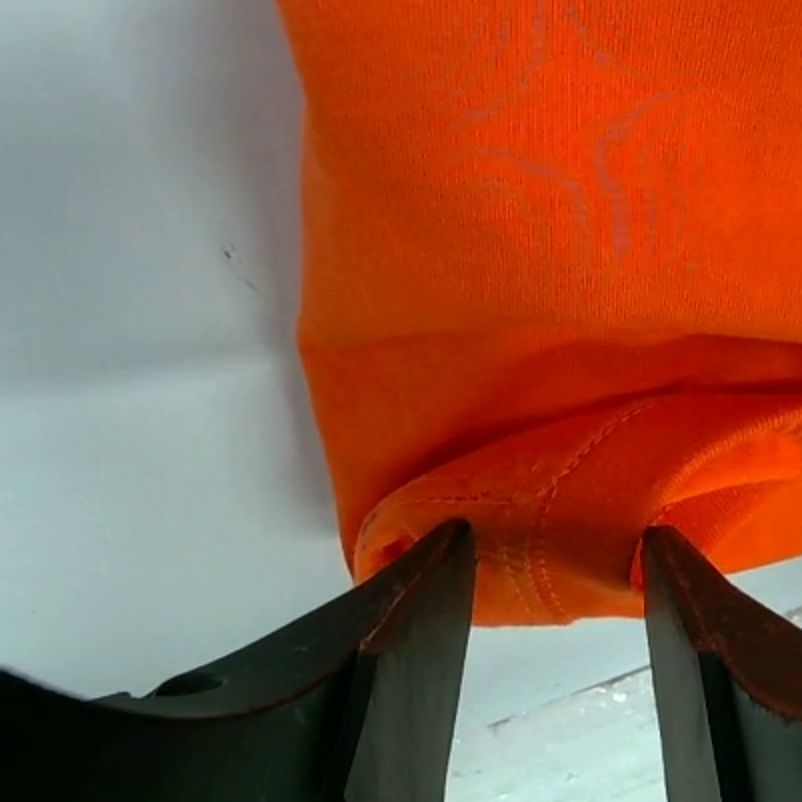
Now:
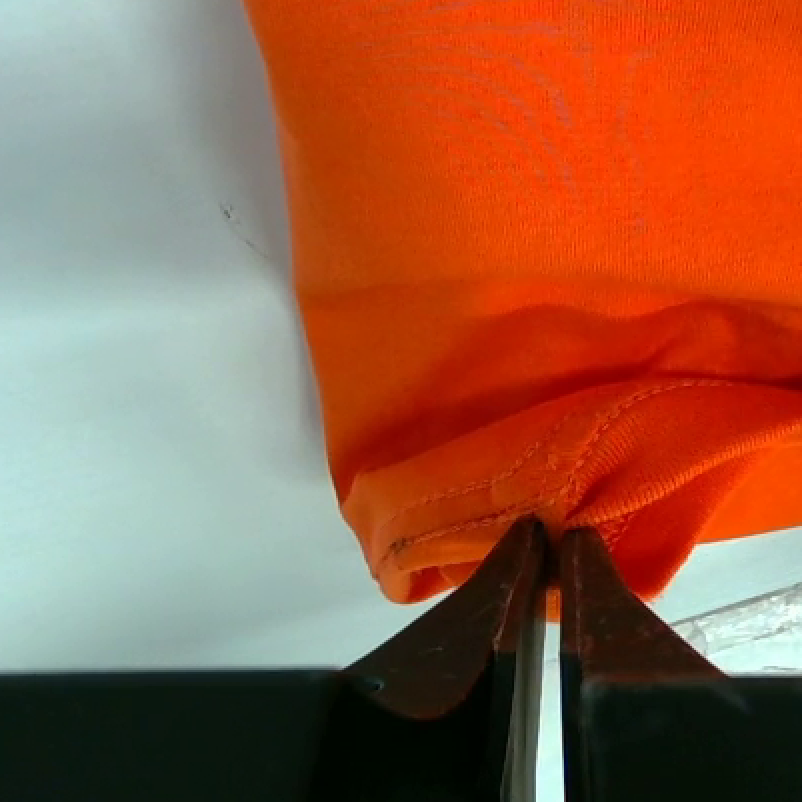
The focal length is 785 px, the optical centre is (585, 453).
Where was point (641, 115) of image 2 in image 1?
[707, 152]
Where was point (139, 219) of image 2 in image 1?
[130, 260]
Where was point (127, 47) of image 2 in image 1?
[126, 76]
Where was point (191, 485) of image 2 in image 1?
[176, 543]
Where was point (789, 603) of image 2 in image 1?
hidden
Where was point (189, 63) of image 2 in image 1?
[193, 94]
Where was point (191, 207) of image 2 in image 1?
[188, 247]
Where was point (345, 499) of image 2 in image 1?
[356, 554]
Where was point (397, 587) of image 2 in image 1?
hidden
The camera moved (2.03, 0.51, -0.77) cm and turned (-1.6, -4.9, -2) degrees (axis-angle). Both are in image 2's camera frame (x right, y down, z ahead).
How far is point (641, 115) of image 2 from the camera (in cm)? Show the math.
Match in image 1: (707, 152)
Lens distortion: small
Without the rotation = (707, 152) rotated by (1.6, 4.9, 2) degrees = (790, 127)
Disparity in x = 790 − 641 = 149 px
Pixels from centre = 790 − 585 = 205 px
Depth = (focal length × move right − pixels from centre × move ahead) ÷ disparity = (785 × 2.03 − 205 × (-0.77)) ÷ 149 = (1593.55 − (-157.85)) ÷ 149 = 1751.4 ÷ 149 = 11.8 cm
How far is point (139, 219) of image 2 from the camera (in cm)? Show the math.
Match in image 1: (130, 260)
Lens distortion: small
Without the rotation = (130, 260) rotated by (1.6, 4.9, 2) degrees = (220, 231)
Disparity in x = 220 − 139 = 81 px
Pixels from centre = 220 − 585 = -365 px
Depth = (focal length × move right − pixels from centre × move ahead) ÷ disparity = (785 × 2.03 − (-365) × (-0.77)) ÷ 81 = (1593.55 − 281.05) ÷ 81 = 1312.5 ÷ 81 = 16.2 cm
